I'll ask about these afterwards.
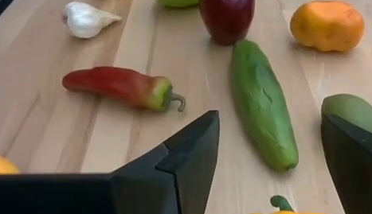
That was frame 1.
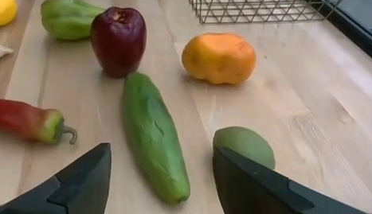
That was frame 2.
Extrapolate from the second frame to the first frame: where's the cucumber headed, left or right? Right.
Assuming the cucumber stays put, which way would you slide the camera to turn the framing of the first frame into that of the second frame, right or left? Right.
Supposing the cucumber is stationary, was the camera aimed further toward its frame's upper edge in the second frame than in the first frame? Yes.
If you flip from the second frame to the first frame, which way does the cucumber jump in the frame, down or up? Up.
